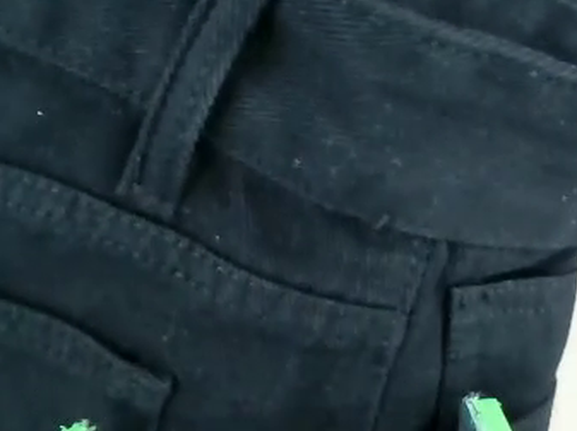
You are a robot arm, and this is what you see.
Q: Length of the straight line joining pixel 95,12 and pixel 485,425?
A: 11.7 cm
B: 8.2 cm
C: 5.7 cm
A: A
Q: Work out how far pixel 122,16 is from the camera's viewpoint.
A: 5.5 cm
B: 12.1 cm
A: B
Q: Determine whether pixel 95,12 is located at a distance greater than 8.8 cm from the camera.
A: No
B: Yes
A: B
